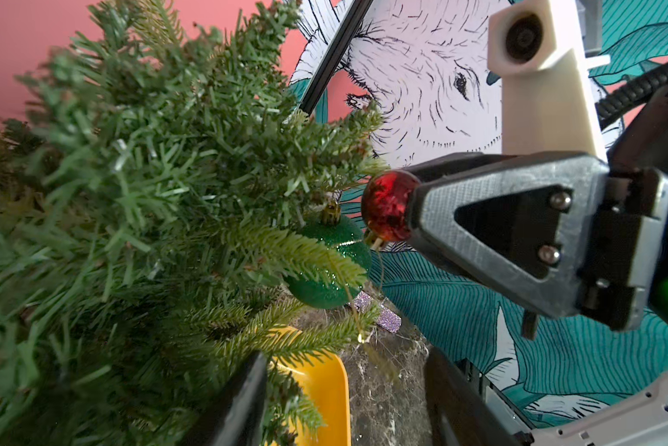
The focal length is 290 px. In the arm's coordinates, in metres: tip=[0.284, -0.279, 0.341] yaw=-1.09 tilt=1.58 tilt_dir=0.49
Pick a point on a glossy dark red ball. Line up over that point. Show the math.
Glossy dark red ball: pixel (387, 195)
Going straight down, the gripper lands at: (297, 418)
Gap right in the picture ≈ -0.007 m (measured in the arm's xy plane; from this camera angle, the point appears right of the landing spot)
Gap up in the picture ≈ 0.037 m
Picture right, in the arm's axes = (cos(yaw), sin(yaw)) = (cos(-1.09), sin(-1.09)) = (0.462, -0.887)
Picture up, in the arm's axes = (-sin(yaw), cos(yaw)) = (0.887, 0.462)
Move = gap right × picture right + gap up × picture up = -0.007 × (0.462, -0.887) + 0.037 × (0.887, 0.462) = (0.030, 0.023) m
New position = tip + move = (0.284, -0.279) + (0.030, 0.023) = (0.314, -0.256) m
Length of the move = √(0.030² + 0.023²) = 0.038 m
Lined up before the move (within 0.02 m)? 0.038 ≥ 0.02, so no
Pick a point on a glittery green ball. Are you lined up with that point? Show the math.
Glittery green ball: pixel (341, 236)
Going straight down, the gripper lands at: (297, 418)
Gap right in the picture ≈ 0.001 m
Gap up in the picture ≈ 0.078 m
Picture right, in the arm's axes = (cos(yaw), sin(yaw)) = (cos(-1.09), sin(-1.09)) = (0.462, -0.887)
Picture up, in the arm's axes = (-sin(yaw), cos(yaw)) = (0.887, 0.462)
Move = gap right × picture right + gap up × picture up = 0.001 × (0.462, -0.887) + 0.078 × (0.887, 0.462) = (0.070, 0.035) m
New position = tip + move = (0.284, -0.279) + (0.070, 0.035) = (0.354, -0.244) m
Length of the move = √(0.070² + 0.035²) = 0.078 m
Lined up (within 0.02 m)? 0.078 ≥ 0.02, so no
